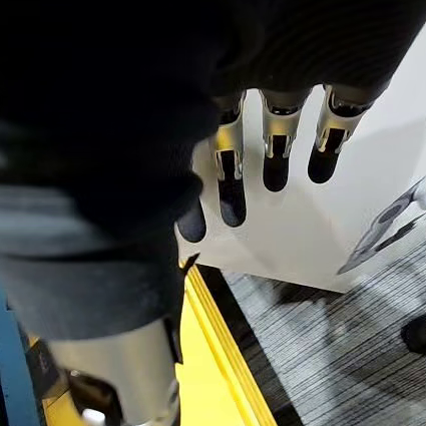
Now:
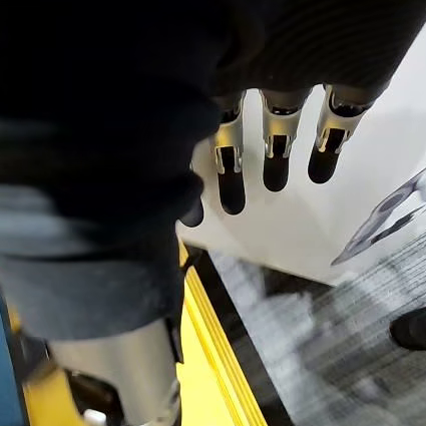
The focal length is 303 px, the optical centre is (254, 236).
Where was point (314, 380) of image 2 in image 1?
[327, 387]
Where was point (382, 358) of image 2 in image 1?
[394, 363]
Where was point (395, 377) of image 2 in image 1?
[408, 382]
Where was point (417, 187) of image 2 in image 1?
[415, 198]
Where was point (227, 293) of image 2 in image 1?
[236, 302]
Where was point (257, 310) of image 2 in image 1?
[267, 318]
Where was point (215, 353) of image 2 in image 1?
[227, 362]
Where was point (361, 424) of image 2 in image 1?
out of view
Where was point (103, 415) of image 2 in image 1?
on the gripper
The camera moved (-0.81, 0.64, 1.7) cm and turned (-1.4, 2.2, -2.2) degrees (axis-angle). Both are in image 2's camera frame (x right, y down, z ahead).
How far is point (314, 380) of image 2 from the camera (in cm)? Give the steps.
Match in image 1: (327, 387)
Lens distortion: small
Without the rotation = (327, 387) rotated by (1.4, -2.2, 2.2) degrees = (308, 379)
Parallax in x = 308 - 314 = -6 px, too small to triangulate
Depth ≈ 57.1 cm
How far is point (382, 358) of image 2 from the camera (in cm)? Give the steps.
Match in image 1: (394, 363)
Lens distortion: small
Without the rotation = (394, 363) rotated by (1.4, -2.2, 2.2) degrees = (374, 357)
Parallax in x = 374 - 382 = -8 px, too small to triangulate
Depth ≈ 52.9 cm
